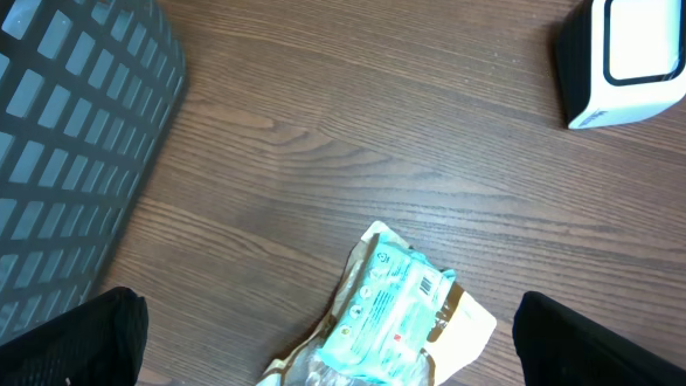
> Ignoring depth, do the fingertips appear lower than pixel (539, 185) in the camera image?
Yes
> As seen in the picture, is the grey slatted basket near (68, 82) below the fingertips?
No
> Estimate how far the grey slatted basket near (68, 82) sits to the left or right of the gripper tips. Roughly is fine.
Left: 16cm
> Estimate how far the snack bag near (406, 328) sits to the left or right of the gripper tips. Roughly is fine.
Right: 7cm
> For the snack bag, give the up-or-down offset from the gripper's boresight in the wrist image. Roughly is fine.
Down: 19cm
